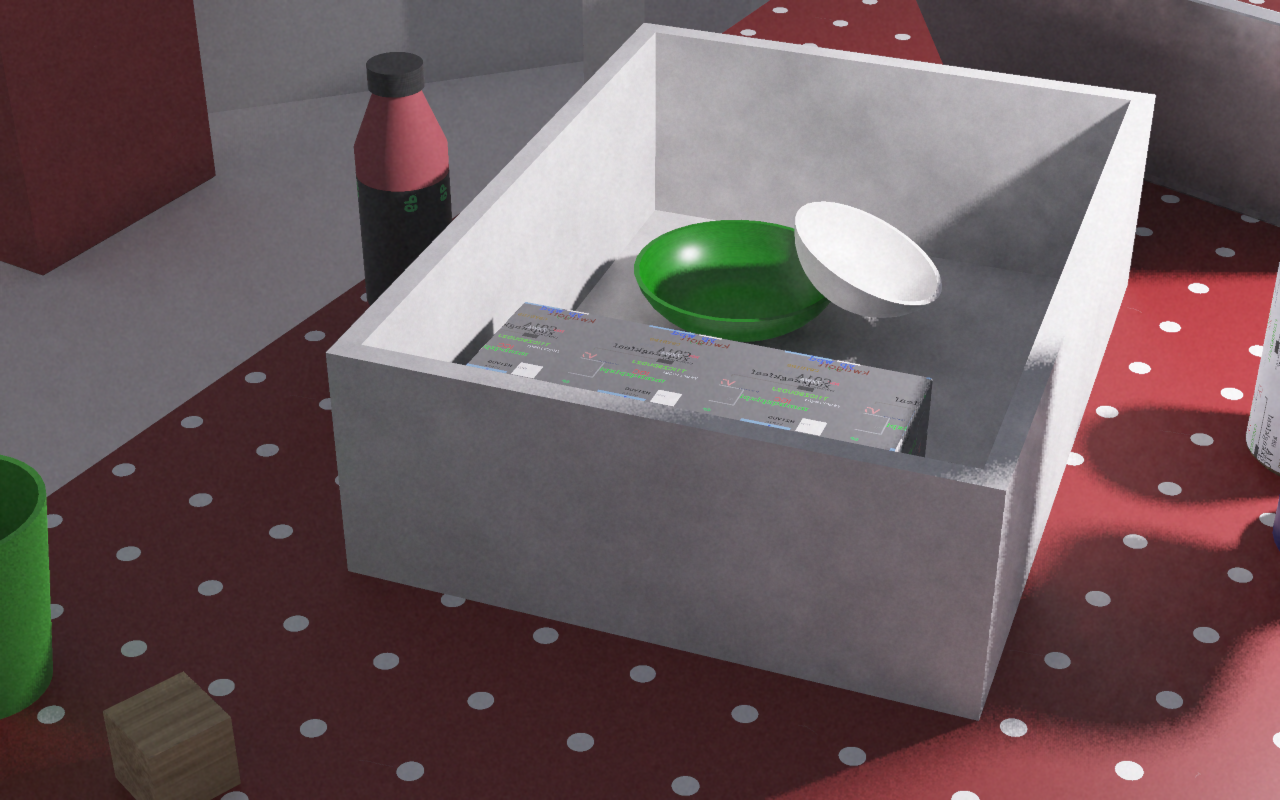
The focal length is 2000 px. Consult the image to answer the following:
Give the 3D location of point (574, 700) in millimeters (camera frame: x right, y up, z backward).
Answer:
(-28, -129, -864)

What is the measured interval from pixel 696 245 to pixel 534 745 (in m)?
0.404

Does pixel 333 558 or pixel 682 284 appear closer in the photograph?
pixel 333 558

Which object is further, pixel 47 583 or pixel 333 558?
pixel 333 558

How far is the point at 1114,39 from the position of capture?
3.804 feet

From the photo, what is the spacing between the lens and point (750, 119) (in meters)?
1.186

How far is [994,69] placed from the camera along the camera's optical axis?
1279 millimetres

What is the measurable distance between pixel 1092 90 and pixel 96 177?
2.162m

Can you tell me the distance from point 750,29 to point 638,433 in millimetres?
720

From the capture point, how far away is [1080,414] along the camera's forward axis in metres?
1.036

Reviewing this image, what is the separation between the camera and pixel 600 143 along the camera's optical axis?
1.124 m

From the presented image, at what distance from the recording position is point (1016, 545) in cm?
86.2

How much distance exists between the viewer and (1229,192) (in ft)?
4.038

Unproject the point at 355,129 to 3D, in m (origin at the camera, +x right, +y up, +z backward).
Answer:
(-0.479, 0.455, -3.372)

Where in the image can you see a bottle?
(399,171)

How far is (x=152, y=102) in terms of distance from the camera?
9.988 ft

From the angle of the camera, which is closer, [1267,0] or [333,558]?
[333,558]

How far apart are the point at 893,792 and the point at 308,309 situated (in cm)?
215.0

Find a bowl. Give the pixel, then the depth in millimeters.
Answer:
[729,280], 1157 millimeters
